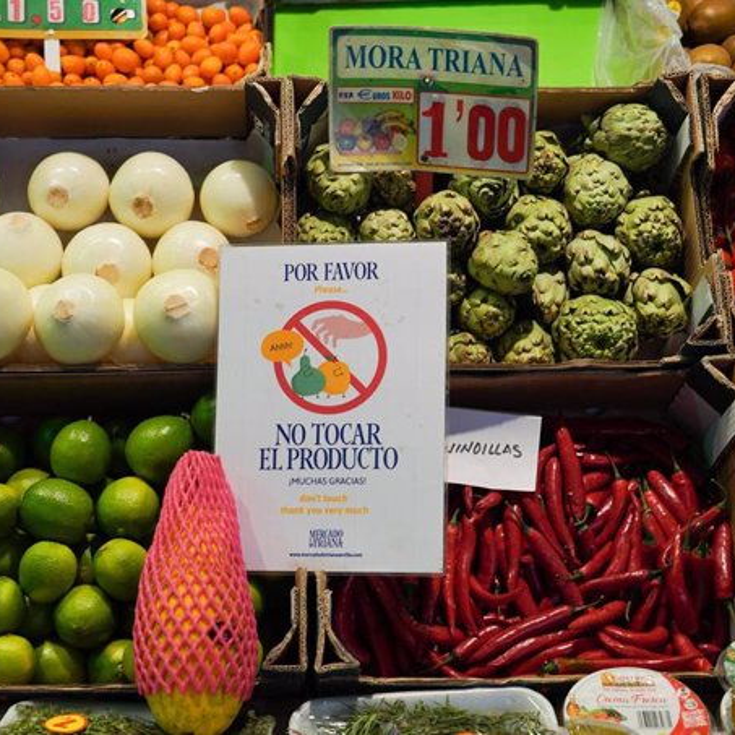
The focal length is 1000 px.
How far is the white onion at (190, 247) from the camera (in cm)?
268.2
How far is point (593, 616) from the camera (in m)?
2.414
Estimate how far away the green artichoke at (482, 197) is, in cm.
269.5
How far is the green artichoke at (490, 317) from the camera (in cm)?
263.5
